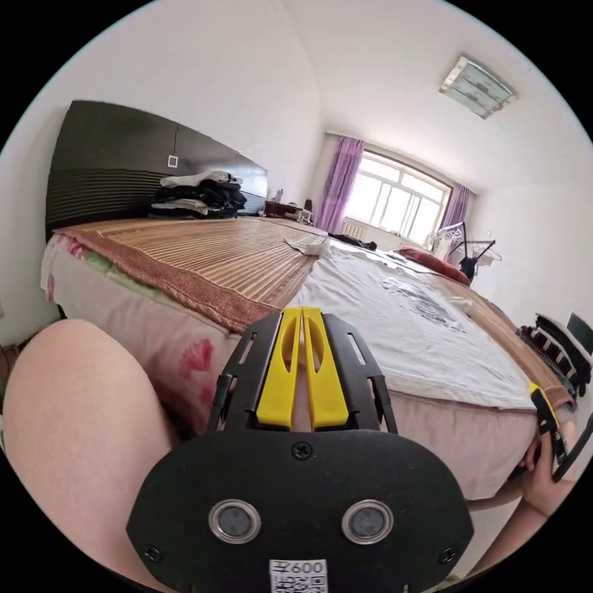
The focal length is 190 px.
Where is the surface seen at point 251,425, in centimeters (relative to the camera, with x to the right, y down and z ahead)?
(-1.7, 4.8, 5.9)

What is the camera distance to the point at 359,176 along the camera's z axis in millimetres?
3653

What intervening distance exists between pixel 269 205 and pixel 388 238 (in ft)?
9.185

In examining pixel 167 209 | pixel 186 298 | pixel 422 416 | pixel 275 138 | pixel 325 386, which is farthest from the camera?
pixel 275 138

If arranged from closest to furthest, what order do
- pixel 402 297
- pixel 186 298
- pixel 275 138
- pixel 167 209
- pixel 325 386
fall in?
1. pixel 325 386
2. pixel 186 298
3. pixel 402 297
4. pixel 167 209
5. pixel 275 138

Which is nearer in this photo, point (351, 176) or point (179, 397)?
point (179, 397)

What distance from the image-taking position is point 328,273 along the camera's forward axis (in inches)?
18.76

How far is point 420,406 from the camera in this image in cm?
15.1

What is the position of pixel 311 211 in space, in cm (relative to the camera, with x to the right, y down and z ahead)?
(33.0, -187.7, 393.2)

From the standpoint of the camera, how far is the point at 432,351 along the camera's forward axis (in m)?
0.246

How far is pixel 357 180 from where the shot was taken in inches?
145.58

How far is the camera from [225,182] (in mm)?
833

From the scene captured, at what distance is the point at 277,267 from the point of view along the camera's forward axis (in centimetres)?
42.4

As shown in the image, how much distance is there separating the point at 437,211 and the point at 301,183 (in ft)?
10.366

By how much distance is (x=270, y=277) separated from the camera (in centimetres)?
35.4

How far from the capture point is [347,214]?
3974 millimetres

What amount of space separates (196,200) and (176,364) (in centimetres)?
85.6

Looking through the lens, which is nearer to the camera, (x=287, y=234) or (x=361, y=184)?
(x=287, y=234)

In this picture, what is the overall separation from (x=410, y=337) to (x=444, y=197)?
500.2 centimetres

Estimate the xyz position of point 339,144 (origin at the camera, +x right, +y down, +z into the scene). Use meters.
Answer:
(0.927, -3.354, 3.337)

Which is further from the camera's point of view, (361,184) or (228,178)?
(361,184)

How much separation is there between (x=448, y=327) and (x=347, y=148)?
177.93 inches

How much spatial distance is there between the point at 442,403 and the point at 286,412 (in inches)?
8.28
